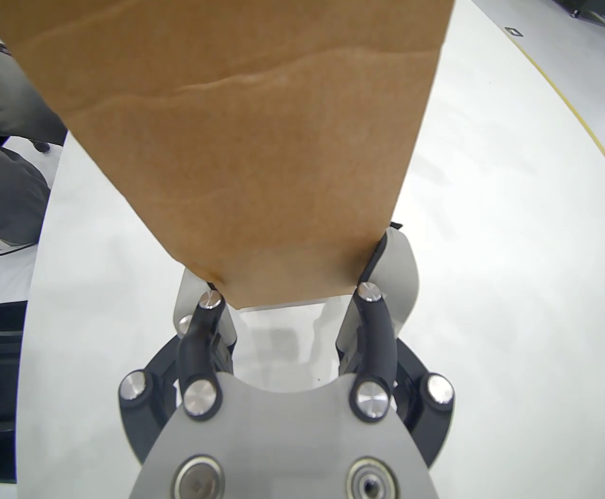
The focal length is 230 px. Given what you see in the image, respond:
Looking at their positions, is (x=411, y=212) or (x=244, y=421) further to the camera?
(x=411, y=212)

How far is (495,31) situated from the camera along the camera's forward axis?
0.30 meters

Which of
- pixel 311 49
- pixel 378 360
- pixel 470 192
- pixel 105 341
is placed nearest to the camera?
pixel 311 49

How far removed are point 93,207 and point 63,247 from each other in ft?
0.14

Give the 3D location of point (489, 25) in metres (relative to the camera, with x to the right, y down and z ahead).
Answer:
(0.282, -0.334, 0.303)

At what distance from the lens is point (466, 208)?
20.5 centimetres

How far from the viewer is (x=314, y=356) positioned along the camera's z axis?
166 mm

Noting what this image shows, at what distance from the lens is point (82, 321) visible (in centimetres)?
16.6

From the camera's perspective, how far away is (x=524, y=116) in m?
0.24

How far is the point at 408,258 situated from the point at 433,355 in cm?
12.5

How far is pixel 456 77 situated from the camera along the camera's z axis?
260 mm

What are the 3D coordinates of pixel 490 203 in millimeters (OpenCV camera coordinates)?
(171, -42, 207)

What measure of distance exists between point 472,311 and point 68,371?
1.018ft

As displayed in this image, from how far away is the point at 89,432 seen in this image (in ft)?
0.47

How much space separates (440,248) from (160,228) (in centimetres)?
20.2

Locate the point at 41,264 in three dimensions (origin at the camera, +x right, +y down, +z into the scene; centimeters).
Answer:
(-23.0, 1.4, 17.8)

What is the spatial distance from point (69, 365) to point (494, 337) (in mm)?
322

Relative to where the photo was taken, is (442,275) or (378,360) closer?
(378,360)

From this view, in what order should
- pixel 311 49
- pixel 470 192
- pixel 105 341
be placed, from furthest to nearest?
pixel 470 192, pixel 105 341, pixel 311 49

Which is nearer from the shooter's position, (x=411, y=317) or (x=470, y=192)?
(x=411, y=317)

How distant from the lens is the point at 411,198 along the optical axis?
8.15 inches

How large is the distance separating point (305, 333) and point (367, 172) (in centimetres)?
13.7

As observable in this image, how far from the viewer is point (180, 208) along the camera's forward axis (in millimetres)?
60
